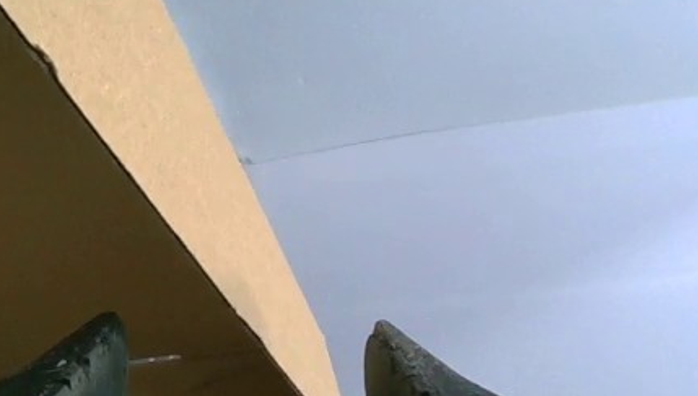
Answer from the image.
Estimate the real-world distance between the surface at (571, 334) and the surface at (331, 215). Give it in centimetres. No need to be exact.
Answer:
33 centimetres
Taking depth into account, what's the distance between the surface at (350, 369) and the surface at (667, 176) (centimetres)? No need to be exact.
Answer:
45 centimetres
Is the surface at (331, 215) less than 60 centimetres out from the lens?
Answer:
No
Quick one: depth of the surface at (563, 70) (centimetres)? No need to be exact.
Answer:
87 centimetres
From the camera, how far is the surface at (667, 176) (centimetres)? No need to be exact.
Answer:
91 centimetres
